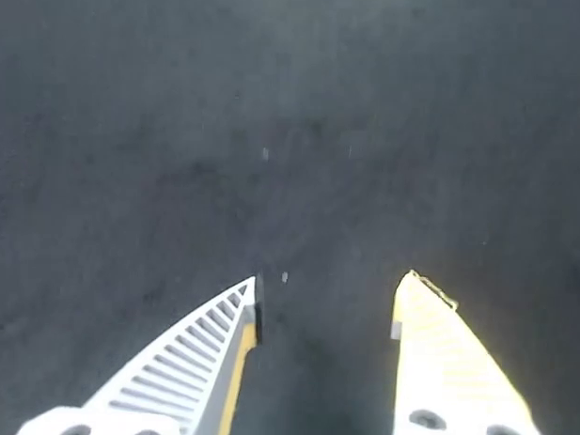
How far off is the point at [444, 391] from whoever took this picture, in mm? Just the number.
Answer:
85
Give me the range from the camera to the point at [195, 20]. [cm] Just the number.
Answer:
22.1
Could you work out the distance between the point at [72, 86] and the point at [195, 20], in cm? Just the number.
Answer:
7.1
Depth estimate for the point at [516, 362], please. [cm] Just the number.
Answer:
17.4
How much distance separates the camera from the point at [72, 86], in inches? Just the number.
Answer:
7.7
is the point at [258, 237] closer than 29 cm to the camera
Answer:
Yes
